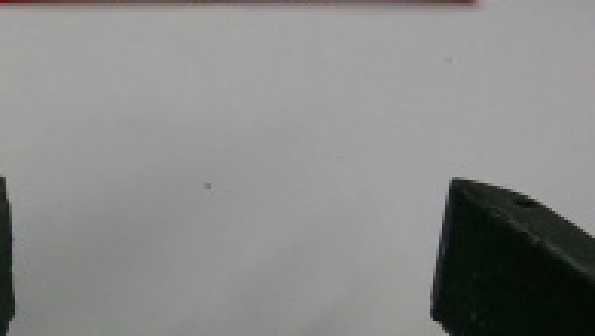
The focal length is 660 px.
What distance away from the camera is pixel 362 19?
0.229 m

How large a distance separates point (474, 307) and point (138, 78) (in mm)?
125

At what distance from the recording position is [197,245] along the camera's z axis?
16.2 cm

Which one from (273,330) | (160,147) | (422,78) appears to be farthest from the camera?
(422,78)

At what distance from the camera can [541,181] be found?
0.204m

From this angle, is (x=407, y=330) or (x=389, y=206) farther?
(x=389, y=206)

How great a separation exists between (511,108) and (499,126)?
1.0cm

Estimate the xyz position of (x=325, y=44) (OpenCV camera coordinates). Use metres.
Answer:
(0.008, -0.039, 0.217)

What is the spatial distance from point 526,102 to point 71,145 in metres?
0.140

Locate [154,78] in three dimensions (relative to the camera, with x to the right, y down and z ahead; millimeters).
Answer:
(-42, -27, 191)

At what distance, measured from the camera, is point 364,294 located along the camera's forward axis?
0.166m

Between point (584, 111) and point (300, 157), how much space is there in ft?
0.318

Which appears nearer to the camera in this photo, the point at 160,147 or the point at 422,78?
the point at 160,147

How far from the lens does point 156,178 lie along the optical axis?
0.560 feet

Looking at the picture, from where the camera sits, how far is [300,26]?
0.220 metres

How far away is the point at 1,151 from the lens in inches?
6.42

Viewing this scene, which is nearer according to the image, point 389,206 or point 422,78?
point 389,206

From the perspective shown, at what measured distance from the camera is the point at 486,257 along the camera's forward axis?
3.73 inches

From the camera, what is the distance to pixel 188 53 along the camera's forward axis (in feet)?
0.657

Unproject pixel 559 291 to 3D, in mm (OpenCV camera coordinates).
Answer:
(29, 14, 82)

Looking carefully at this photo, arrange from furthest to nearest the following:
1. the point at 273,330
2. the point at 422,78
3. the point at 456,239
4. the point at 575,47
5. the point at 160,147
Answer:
the point at 575,47, the point at 422,78, the point at 160,147, the point at 273,330, the point at 456,239

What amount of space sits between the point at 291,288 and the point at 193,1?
4.08 inches

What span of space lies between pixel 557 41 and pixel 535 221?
171 millimetres
